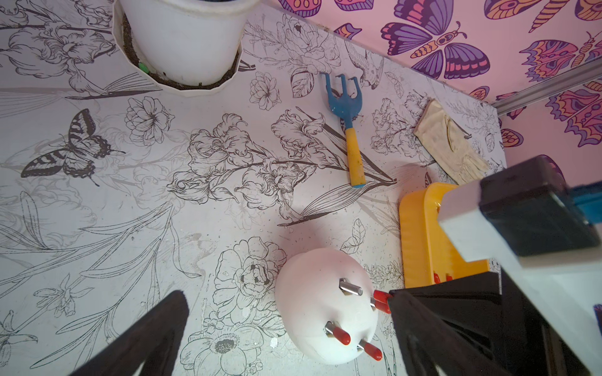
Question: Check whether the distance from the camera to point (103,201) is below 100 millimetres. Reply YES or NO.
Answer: NO.

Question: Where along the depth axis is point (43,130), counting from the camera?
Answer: 234 millimetres.

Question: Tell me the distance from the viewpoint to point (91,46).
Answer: 267 millimetres.

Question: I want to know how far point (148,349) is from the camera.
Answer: 69 millimetres.

